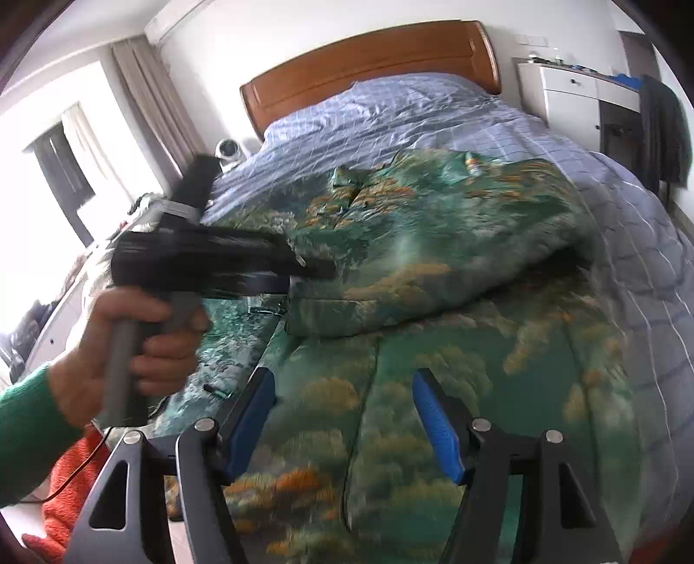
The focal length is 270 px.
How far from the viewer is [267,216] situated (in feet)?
1.45

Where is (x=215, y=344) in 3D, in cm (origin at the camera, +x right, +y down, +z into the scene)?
(-12.8, 4.4, 24.5)

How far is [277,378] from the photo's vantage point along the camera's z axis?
0.18 m

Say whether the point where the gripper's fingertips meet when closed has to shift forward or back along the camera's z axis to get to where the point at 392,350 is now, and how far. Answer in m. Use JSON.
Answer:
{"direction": "forward", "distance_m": 0.041}

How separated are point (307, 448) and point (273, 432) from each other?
0.093 ft

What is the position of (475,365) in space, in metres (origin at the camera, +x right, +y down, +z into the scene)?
(0.079, 0.038, 0.141)

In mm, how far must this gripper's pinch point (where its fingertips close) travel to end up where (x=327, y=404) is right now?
41

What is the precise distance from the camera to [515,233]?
0.519 ft

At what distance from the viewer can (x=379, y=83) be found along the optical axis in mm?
1116

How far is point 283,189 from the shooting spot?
48.6cm

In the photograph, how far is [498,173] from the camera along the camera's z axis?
8.74 inches

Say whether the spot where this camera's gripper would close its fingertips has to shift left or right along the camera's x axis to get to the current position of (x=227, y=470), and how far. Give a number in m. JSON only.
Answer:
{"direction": "left", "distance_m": 0.034}

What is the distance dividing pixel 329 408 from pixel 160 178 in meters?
2.49

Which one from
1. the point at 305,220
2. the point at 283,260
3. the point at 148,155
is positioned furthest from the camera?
the point at 148,155

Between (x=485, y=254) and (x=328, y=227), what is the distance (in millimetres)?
221

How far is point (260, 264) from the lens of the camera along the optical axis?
0.16 metres

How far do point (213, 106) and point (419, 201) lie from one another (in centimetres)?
240.3

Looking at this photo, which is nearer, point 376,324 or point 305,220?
point 376,324

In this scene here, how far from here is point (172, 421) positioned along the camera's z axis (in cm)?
18.9

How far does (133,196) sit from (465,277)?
2.90 meters

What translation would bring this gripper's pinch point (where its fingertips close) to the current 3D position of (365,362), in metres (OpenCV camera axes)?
(0.014, 0.004, 0.042)

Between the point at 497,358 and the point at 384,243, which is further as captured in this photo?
the point at 384,243

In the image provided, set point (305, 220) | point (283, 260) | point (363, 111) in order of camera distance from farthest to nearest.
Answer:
point (363, 111), point (305, 220), point (283, 260)

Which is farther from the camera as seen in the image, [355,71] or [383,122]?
[355,71]

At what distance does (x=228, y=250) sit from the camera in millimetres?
146

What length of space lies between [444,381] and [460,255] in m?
0.10

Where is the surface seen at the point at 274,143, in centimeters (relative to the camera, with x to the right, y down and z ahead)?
(-40.2, -93.1, 134.4)
